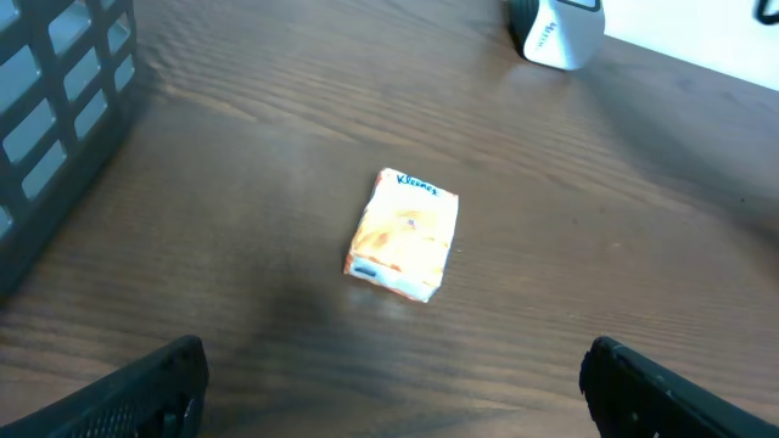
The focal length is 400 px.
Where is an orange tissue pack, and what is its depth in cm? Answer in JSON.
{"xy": [404, 234], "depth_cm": 21.9}
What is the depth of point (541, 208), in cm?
31.0
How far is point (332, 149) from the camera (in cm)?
28.0
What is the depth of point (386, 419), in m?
0.190
